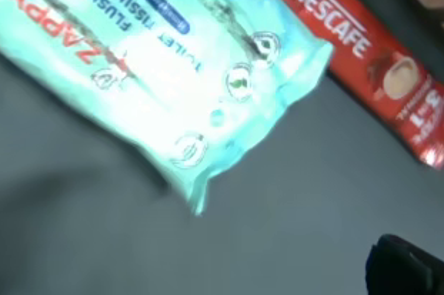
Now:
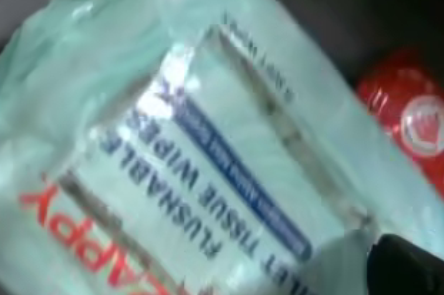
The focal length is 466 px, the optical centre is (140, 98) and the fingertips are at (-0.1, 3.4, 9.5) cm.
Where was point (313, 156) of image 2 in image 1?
out of view
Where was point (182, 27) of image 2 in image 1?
out of view
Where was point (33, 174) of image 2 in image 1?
out of view
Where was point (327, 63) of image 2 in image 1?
out of view
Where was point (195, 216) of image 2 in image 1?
[112, 4]
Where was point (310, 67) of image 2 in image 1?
out of view
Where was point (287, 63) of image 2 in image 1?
out of view
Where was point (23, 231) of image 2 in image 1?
[11, 14]
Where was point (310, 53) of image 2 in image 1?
out of view
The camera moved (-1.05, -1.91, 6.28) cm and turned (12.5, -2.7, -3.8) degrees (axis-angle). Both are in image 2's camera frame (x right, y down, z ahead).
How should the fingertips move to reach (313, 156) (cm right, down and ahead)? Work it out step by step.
Same point in image 1: out of view, so can't triangulate
Depth by eye ≈ 9.8 cm
Right of the camera = (x - centre x) * depth / focal length = (313 - 140) * 9.8 / 466 = 3.6 cm
Down from the camera = (y - centre y) * depth / focal length = (156 - 98) * 9.8 / 466 = 1.2 cm
Offset = (right, down, depth) - fingertips = (3.6, 1.2, 9.8) - (-0.1, 3.4, 9.5) = (3.7, -2.2, 0.3) cm
Between the fingers? no
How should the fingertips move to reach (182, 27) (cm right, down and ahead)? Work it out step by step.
Same point in image 1: out of view, so can't triangulate
Depth by eye ≈ 9.3 cm
Right of the camera = (x - centre x) * depth / focal length = (182 - 140) * 9.3 / 466 = 0.8 cm
Down from the camera = (y - centre y) * depth / focal length = (27 - 98) * 9.3 / 466 = -1.4 cm
Offset = (right, down, depth) - fingertips = (0.8, -1.4, 9.3) - (-0.1, 3.4, 9.5) = (0.9, -4.8, -0.2) cm
Between the fingers? no
